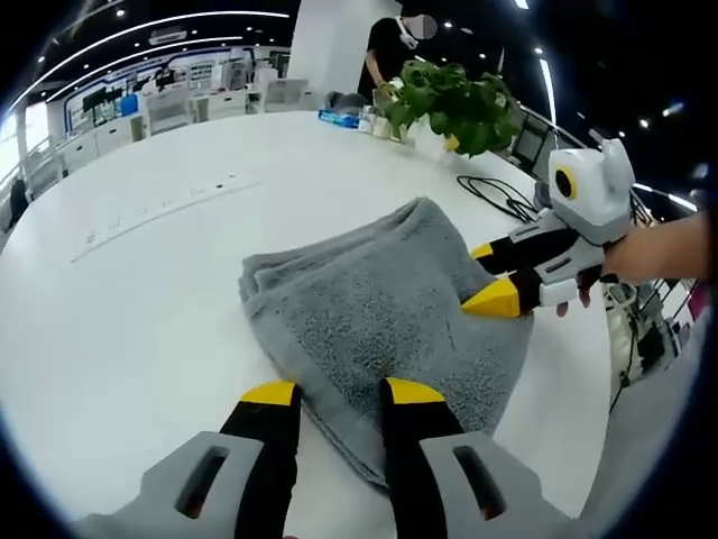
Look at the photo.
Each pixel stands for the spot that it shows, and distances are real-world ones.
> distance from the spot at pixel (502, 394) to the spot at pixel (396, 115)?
Approximately 58.7 cm.
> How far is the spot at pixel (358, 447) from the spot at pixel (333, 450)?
Approximately 1.6 cm.
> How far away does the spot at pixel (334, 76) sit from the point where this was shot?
Approximately 221.3 cm.
